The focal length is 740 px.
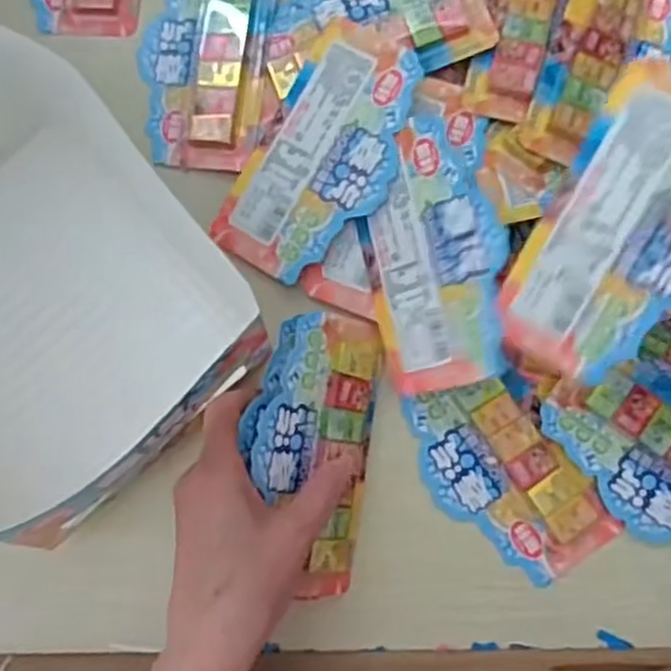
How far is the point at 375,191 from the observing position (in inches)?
16.13

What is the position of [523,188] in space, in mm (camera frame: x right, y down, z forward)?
(106, -84, 425)

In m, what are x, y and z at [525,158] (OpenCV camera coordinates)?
(0.108, -0.102, 0.429)

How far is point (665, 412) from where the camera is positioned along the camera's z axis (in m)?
0.421

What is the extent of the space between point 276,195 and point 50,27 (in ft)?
0.591

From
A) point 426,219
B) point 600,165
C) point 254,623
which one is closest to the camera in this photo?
point 254,623

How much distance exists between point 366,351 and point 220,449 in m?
0.103

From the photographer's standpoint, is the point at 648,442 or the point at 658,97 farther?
the point at 648,442

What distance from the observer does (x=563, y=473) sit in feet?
1.384

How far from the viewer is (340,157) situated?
413 millimetres

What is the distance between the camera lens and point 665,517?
1.394 ft

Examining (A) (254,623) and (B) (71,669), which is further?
(B) (71,669)

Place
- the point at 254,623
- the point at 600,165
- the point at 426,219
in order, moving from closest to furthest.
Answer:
the point at 254,623 < the point at 600,165 < the point at 426,219

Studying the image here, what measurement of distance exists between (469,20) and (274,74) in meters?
0.118

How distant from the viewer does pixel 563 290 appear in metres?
0.371

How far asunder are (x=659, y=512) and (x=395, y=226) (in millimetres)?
213

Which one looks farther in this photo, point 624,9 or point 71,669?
point 624,9

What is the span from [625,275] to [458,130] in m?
0.134

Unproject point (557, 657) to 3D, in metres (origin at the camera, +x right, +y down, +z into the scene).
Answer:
(0.116, 0.169, 0.409)

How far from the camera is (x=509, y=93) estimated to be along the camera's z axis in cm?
42.6

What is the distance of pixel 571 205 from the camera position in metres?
0.365

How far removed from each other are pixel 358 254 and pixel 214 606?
206mm

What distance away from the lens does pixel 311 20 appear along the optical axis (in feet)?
1.455
